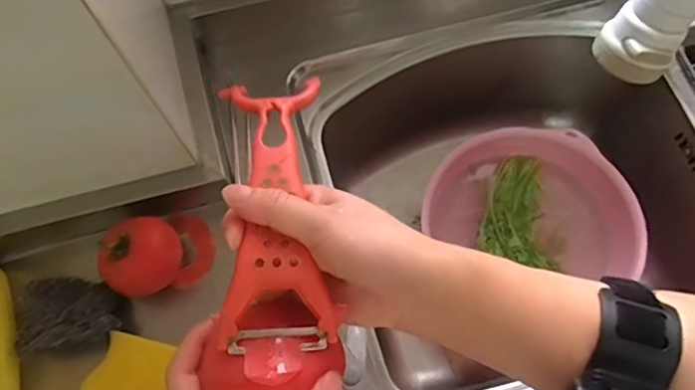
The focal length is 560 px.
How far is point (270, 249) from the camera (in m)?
0.292
